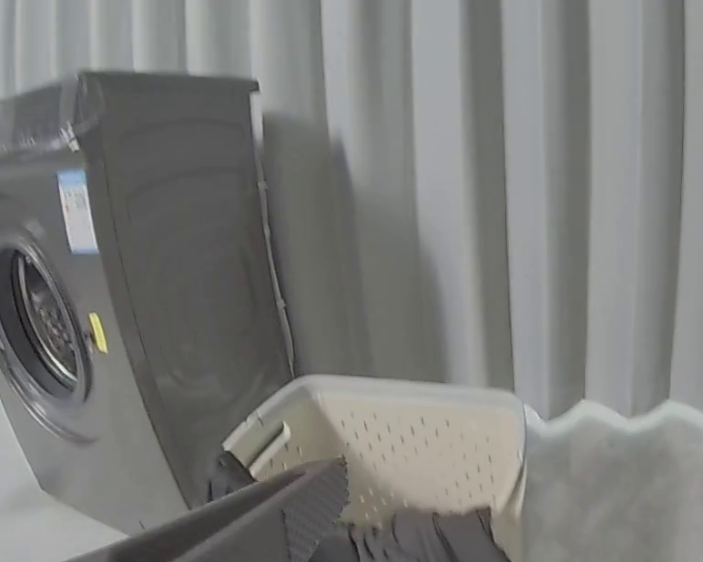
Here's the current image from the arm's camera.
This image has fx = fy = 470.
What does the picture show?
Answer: A dark grey front-loading washing machine stands near a cream basket holding dark cloth, with pale grey curtains behind and part of a gripper in the foreground.
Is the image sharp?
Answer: No, it looks somewhat soft and blurry.
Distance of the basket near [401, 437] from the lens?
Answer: Roughly 76.4 cm.
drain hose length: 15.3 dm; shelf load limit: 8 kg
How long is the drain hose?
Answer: The drain hose is 15.3 dm long.
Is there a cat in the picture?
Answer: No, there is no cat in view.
